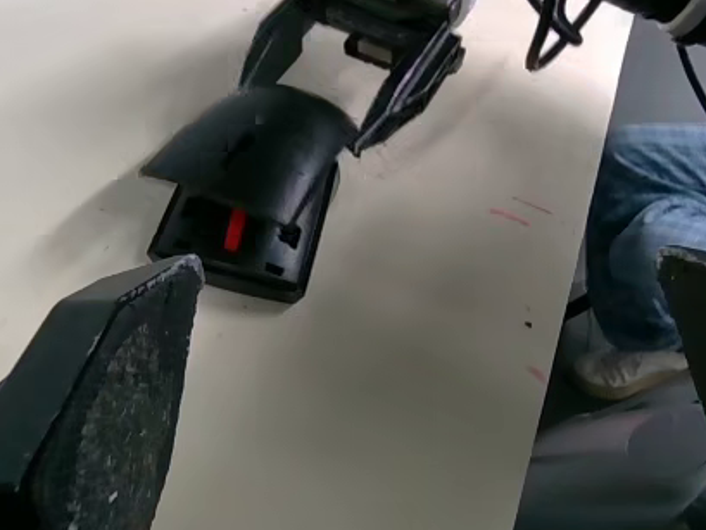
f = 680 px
[request] What's the straight distance from the point at (277, 334) over to the point at (416, 185), in m? No need to be exact.
[reply] 0.12 m
[request] What's the straight distance from the point at (306, 378) over to the point at (258, 126), in m? No need to be exact.
[reply] 0.10 m
[request] What's the straight distance from the point at (475, 387) over to the point at (694, 204), in m? No need to be exact.
[reply] 0.84 m
[request] does the point at (416, 185) exceed 0.8 m in distance from the camera
[reply] No
[request] Has the point at (277, 334) got more than 0.4 m of space between it and the camera?
[reply] No
[request] From where this photo was taken, how far away is the point at (392, 113), in m? No need to be exact.
[reply] 0.30 m
[request] Need depth of the point at (475, 387) from the camera. Answer in m. No need to be exact.
[reply] 0.24 m
[request] How far is the point at (694, 204) from where the picture was taken, in m? No need to be exact.
[reply] 0.94 m
